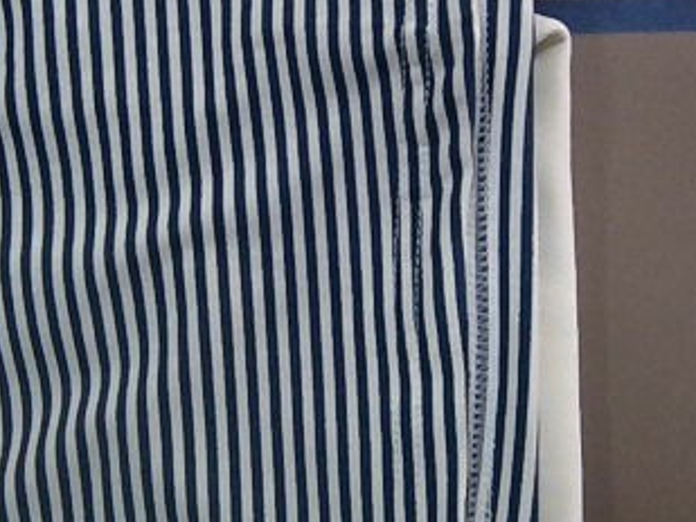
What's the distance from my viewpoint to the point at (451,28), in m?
0.274

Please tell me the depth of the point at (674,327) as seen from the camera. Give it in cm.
29.2

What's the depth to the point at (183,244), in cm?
29.2

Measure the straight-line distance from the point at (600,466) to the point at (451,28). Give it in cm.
13.0

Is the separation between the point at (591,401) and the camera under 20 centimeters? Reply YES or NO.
NO

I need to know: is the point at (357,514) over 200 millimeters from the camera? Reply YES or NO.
YES

